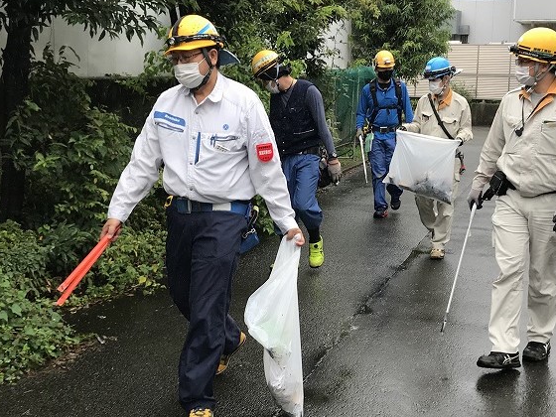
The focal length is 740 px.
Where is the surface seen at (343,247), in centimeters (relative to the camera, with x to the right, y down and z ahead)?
(69, 42, 786)

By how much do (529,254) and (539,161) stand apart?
2.07 feet

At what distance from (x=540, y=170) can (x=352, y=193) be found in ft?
22.3

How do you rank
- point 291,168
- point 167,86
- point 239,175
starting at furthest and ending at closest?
point 167,86 → point 291,168 → point 239,175

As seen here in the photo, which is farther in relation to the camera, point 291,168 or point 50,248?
point 291,168

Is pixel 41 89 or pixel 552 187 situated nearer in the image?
pixel 552 187

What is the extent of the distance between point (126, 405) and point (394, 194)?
20.3ft

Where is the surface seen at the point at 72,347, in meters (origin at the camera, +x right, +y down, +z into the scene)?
(-1.37, 0.92, 5.00)

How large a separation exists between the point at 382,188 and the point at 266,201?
5.41 metres

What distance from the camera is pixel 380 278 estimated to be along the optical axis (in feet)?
22.1

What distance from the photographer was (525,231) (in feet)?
15.4

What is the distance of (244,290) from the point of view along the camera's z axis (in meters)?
6.38

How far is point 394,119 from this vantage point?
9050 millimetres

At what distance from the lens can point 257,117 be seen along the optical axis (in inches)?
154

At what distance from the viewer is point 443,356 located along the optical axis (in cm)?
492

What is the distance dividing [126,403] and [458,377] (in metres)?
2.01

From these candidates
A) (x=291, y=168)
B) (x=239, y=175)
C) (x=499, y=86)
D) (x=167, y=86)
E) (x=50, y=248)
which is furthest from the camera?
(x=499, y=86)

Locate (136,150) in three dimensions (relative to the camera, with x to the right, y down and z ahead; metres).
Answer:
(-0.78, -0.32, 4.13)

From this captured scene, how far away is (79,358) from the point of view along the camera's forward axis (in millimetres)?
4837

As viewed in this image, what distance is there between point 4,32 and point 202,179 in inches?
147

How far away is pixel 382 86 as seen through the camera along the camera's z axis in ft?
30.0

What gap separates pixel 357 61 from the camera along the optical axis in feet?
58.8

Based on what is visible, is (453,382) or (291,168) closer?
(453,382)
